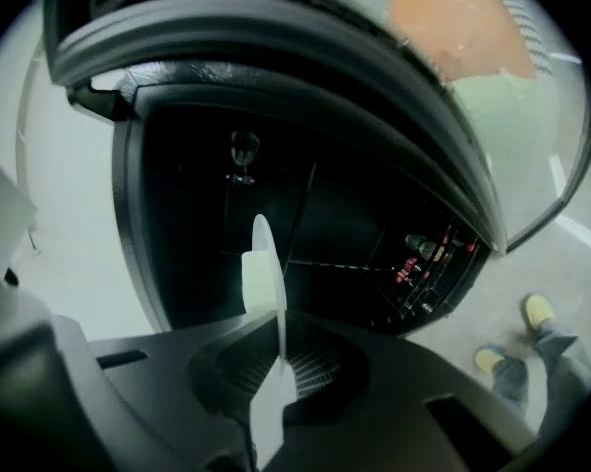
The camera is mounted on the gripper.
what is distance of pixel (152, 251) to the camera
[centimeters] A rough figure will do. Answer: Estimated at 10 centimeters.
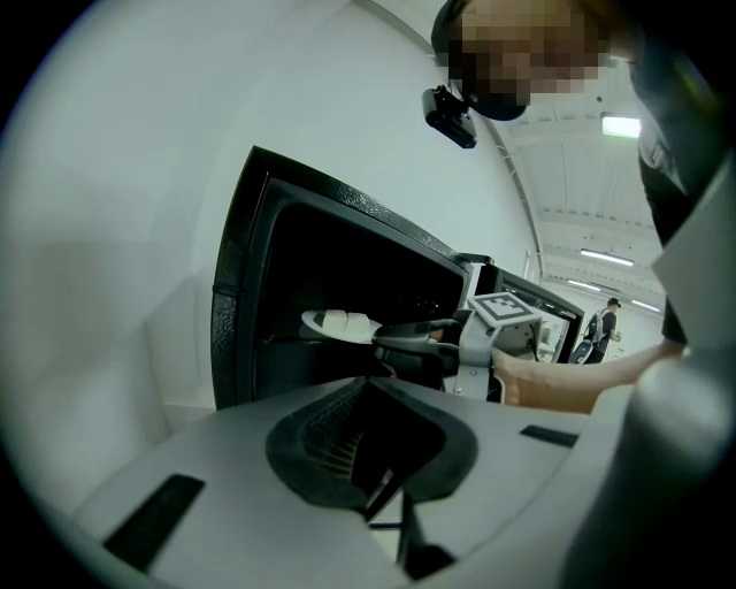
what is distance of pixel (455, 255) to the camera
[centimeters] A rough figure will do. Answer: Estimated at 26 centimeters.
